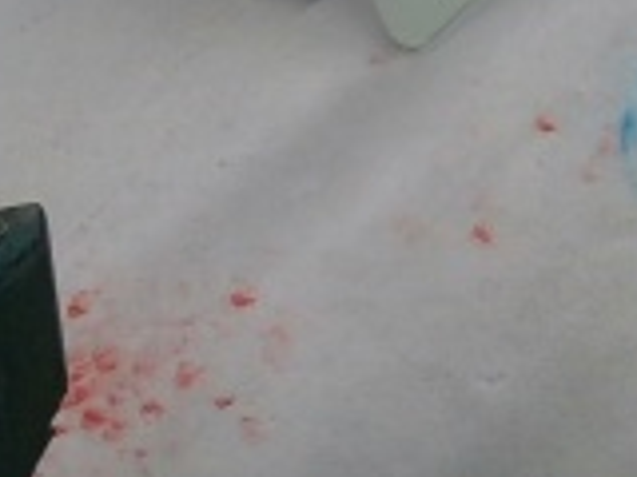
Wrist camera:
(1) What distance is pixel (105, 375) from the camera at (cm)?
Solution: Around 15.8 centimeters.
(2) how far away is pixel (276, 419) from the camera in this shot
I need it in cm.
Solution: I'd estimate 14.7 centimeters.
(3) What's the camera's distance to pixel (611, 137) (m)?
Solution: The depth is 0.171 meters.
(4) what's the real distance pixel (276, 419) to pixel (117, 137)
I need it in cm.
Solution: Just about 8.2 centimeters.
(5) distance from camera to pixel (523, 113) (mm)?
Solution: That's 179 millimeters.
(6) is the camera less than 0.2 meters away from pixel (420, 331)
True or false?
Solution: True.
